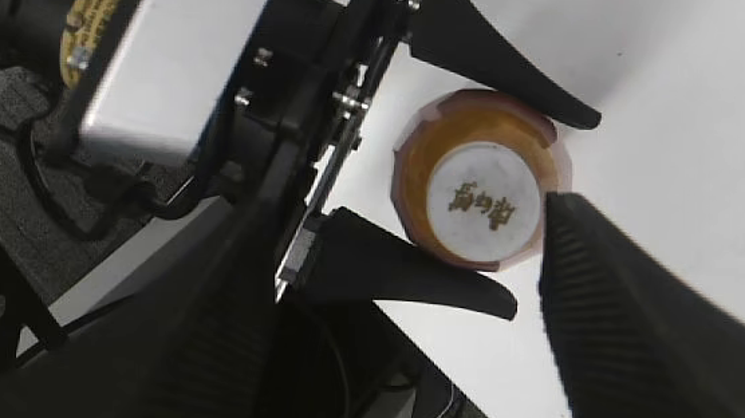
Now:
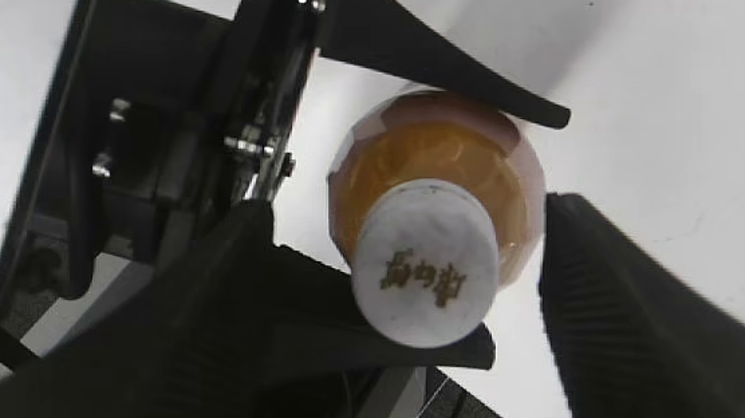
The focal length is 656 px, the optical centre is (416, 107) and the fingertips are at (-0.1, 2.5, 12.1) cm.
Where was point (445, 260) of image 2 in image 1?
[501, 194]
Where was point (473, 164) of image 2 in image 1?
[521, 142]
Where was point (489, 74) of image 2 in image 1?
[540, 75]
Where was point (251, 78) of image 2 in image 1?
[348, 58]
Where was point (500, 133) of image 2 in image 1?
[542, 127]
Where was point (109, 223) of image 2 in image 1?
[231, 147]
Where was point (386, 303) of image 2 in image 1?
[450, 222]
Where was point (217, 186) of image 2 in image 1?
[314, 137]
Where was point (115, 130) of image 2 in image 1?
[255, 73]
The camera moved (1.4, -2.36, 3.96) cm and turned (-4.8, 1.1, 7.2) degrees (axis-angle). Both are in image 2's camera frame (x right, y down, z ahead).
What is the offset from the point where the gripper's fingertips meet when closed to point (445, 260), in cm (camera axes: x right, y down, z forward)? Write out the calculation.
In image 1: (501, 194)
Lens distortion: small
With the camera's turn undone = (501, 194) rotated by (4.8, -1.1, -7.2) degrees = (494, 128)
Shift in y = 128 - 260 = -132 px
Pixels from centre = 128 - 107 = 21 px
Depth = (focal length * move down - pixels from centre * move ahead) / shift = (656 * (-2.36) - 21 * 3.96) / (-132) = (-1548.16 - 83.16) / (-132) = -1631.32 / (-132) = 12.4 cm
Right of the camera = (x - centre x) * depth / focal length = (445 - 416) * 12.4 / 656 = 0.5 cm
Down from the camera = (y - centre y) * depth / focal length = (260 - 107) * 12.4 / 656 = 2.9 cm
Offset = (right, down, depth) - fingertips = (0.5, 2.9, 12.4) - (-0.1, 2.5, 12.1) = (0.6, 0.4, 0.3) cm
Between the fingers? yes
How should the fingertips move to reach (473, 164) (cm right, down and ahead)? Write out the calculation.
In image 1: (521, 142)
Lens distortion: small
With the camera's turn undone = (521, 142) rotated by (4.8, -1.1, -7.2) degrees = (508, 75)
Shift in y = 75 - 164 = -89 px
Pixels from centre = 75 - 107 = -32 px
Depth = (focal length * move down - pixels from centre * move ahead) / shift = (656 * (-2.36) - (-32) * 3.96) / (-89) = (-1548.16 - (-126.72)) / (-89) = -1421.44 / (-89) = 16.0 cm
Right of the camera = (x - centre x) * depth / focal length = (473 - 416) * 16.0 / 656 = 1.4 cm
Down from the camera = (y - centre y) * depth / focal length = (164 - 107) * 16.0 / 656 = 1.4 cm
Offset = (right, down, depth) - fingertips = (1.4, 1.4, 16.0) - (-0.1, 2.5, 12.1) = (1.5, -1.1, 3.9) cm
Between the fingers? no
